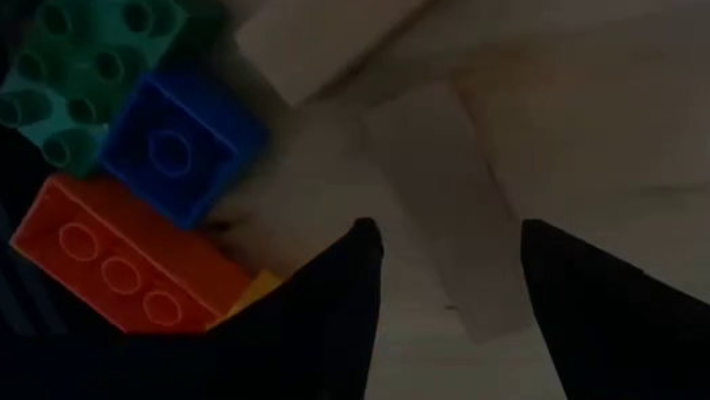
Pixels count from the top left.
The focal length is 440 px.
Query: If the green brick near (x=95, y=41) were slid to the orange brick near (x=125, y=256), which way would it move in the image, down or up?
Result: down
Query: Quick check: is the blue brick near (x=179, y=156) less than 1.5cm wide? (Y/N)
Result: N
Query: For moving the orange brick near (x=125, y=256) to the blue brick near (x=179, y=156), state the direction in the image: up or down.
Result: up
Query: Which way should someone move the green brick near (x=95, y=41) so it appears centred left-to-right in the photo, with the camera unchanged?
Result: right
